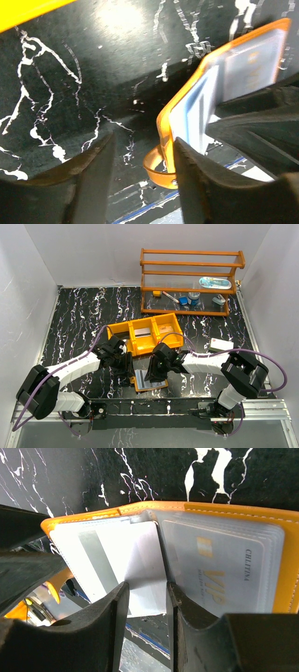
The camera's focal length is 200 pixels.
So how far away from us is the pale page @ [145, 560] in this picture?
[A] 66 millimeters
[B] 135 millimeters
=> [B] 135 millimeters
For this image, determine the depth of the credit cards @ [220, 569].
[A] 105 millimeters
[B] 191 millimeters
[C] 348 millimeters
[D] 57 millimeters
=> [A] 105 millimeters
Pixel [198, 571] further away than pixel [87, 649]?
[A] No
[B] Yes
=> [B] Yes
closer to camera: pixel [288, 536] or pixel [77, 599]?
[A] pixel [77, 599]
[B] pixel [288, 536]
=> [B] pixel [288, 536]
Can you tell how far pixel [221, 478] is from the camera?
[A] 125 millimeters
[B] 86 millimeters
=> [B] 86 millimeters
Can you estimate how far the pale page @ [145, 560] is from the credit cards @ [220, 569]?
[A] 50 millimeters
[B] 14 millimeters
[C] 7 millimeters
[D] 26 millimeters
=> [A] 50 millimeters
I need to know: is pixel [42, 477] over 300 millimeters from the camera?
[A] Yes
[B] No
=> [B] No
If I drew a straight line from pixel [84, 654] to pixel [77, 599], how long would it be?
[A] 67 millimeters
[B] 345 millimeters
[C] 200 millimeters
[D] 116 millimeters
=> [B] 345 millimeters
